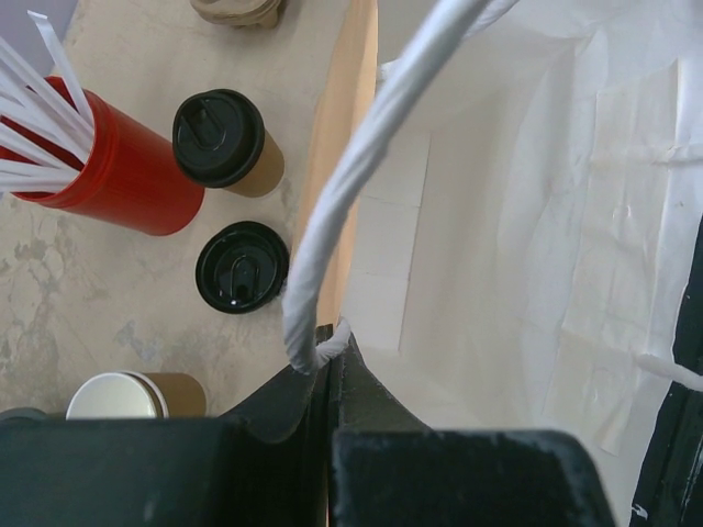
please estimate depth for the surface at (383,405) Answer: about 0.081 metres
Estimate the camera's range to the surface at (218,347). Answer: about 0.456 metres
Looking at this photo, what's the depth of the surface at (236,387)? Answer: about 0.446 metres
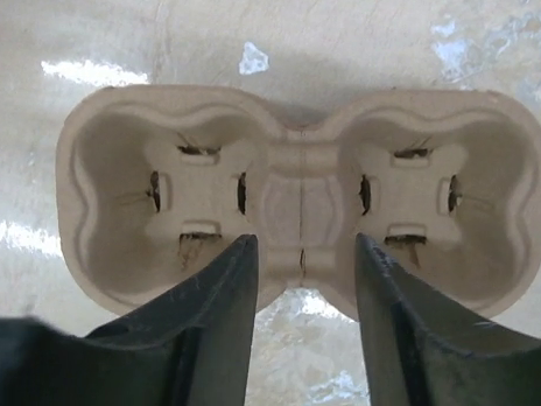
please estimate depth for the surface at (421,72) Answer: about 0.247 metres
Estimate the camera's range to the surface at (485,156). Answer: about 0.207 metres
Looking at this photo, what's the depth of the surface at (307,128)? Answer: about 0.201 metres
